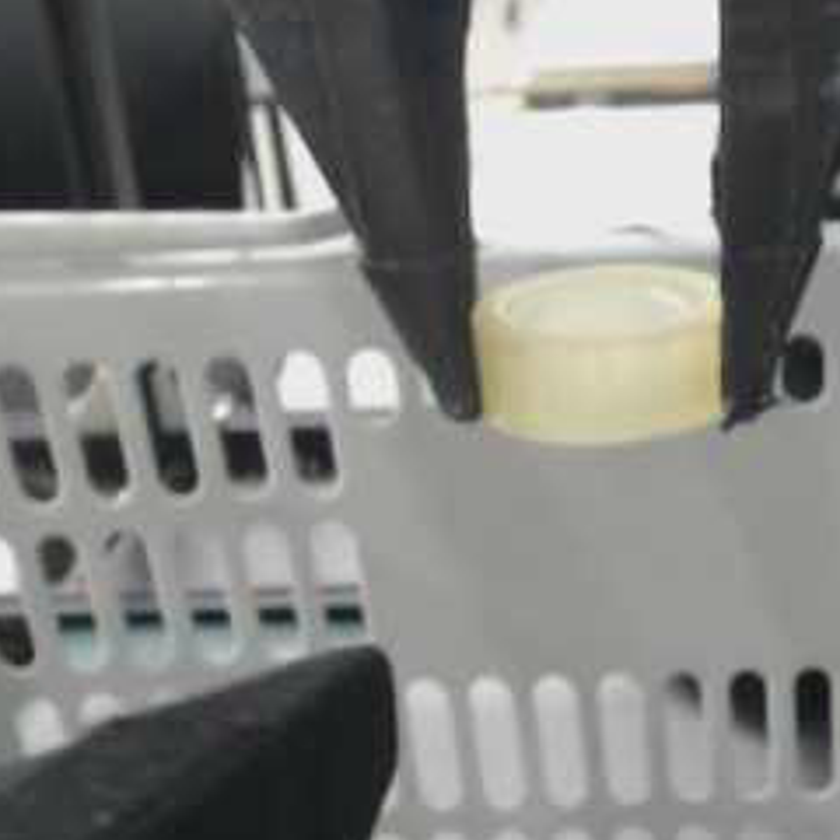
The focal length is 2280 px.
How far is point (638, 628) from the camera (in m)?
0.390
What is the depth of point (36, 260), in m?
0.377
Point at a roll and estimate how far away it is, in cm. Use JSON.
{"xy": [600, 351], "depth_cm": 27.8}
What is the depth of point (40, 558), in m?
0.398
